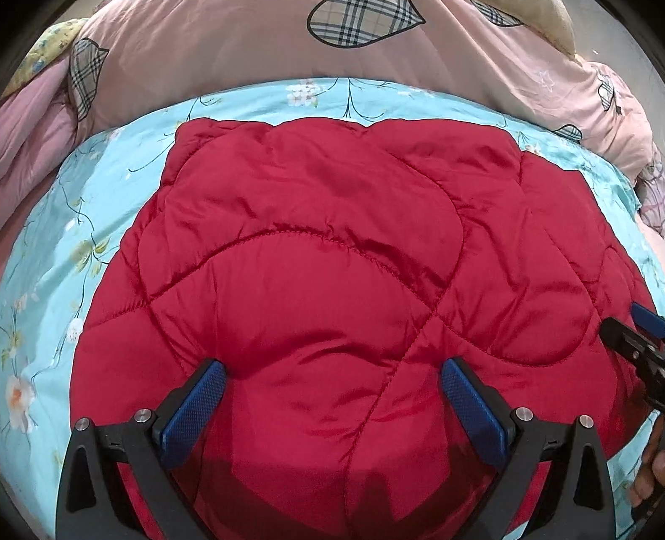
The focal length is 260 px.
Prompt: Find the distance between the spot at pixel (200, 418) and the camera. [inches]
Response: Roughly 3.1 in.

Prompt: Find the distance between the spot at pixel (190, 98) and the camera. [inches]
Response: Roughly 14.4 in.

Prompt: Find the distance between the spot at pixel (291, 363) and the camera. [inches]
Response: Roughly 4.0 in.

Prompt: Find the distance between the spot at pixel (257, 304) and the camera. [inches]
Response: Roughly 4.2 in.

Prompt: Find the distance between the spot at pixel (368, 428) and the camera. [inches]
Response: Roughly 3.6 in.

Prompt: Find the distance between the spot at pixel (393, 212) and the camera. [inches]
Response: Roughly 4.8 in.

